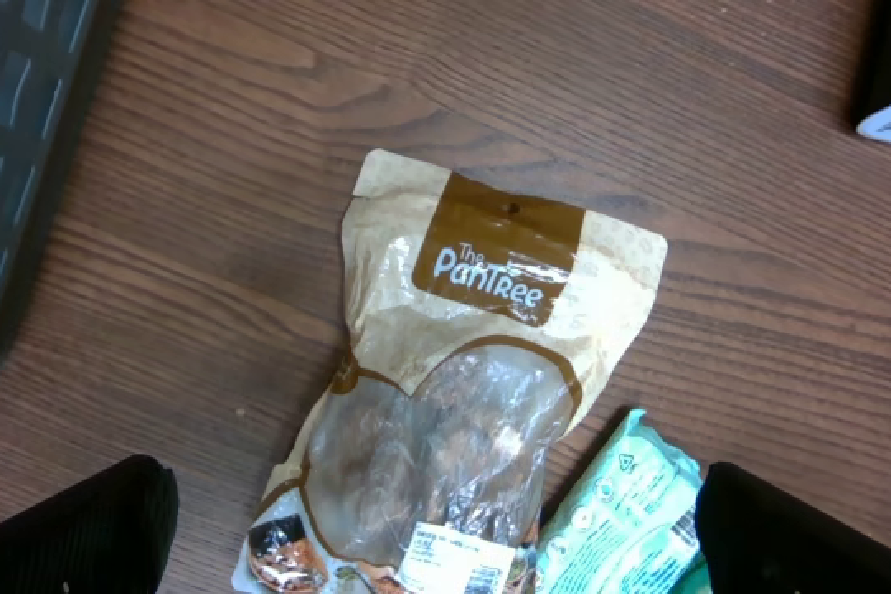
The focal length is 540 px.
Question: The brown Pantree pouch is on the left or the right of the end effector? Format: JSON
Answer: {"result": "right"}

Question: tool tip to the white label near (454, 563), distance please
In inches, please. Format: JSON
Answer: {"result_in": 7.0}

Question: Which way to the teal packet near (619, 543) from the tool tip, left or right? Format: JSON
Answer: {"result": "right"}

